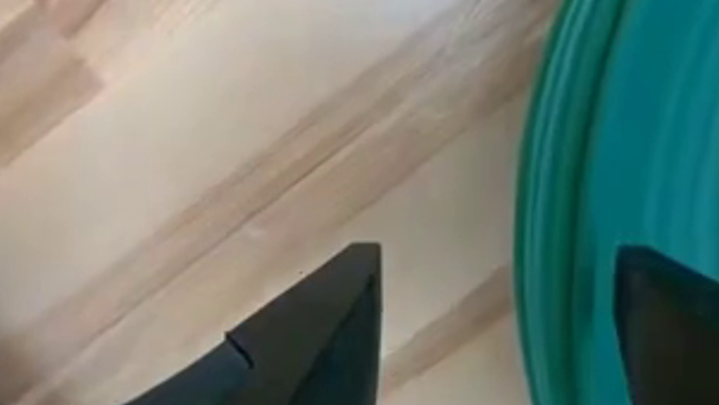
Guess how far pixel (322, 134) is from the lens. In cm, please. 18.1 cm or so.
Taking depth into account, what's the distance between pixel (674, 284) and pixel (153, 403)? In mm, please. About 56 mm apart.
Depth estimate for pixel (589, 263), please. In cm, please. I'd estimate 12.1 cm.
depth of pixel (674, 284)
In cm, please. Depth: 8.5 cm.
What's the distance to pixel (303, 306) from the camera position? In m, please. Around 0.081 m.
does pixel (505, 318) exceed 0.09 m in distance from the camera yes
